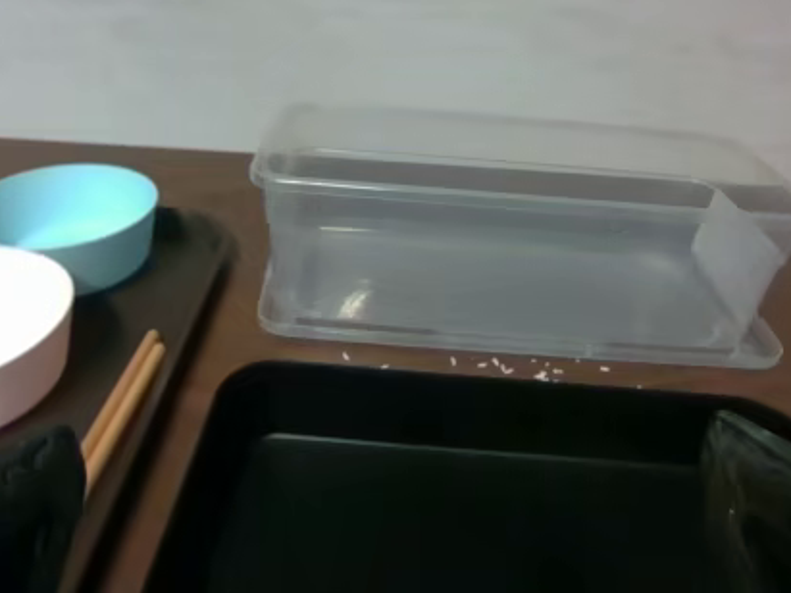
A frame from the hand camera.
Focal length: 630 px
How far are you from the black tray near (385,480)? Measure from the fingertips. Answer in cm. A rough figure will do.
about 21 cm
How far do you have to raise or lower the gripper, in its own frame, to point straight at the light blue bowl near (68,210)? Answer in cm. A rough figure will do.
9 cm down
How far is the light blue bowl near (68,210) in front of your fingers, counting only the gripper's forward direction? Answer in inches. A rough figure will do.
about 14 in
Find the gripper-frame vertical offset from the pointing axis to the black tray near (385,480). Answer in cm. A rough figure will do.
15 cm down
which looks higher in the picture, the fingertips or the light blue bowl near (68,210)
the light blue bowl near (68,210)
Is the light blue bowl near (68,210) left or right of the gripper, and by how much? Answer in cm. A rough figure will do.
23 cm to the left
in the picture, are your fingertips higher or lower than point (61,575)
higher
